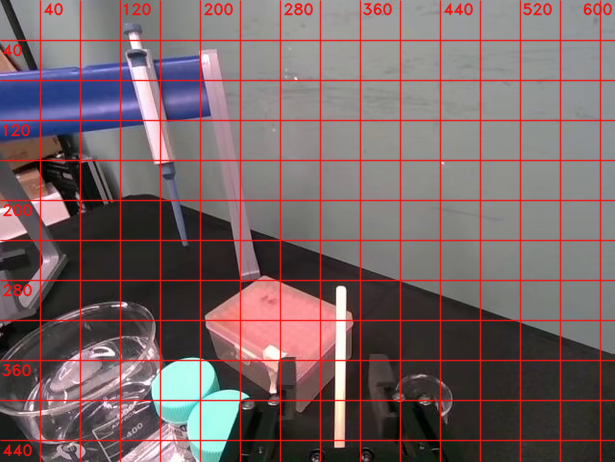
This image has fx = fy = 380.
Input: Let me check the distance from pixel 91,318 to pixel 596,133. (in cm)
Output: 63.2
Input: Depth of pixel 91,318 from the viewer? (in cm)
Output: 27.4
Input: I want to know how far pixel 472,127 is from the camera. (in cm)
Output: 60.8
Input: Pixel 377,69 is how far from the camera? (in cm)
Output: 66.3
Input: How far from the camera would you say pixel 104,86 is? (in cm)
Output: 41.4
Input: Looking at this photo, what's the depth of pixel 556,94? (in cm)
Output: 52.0
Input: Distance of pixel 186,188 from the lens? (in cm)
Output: 125.5
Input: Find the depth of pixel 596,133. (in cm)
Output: 51.2
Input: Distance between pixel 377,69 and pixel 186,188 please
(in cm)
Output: 80.5
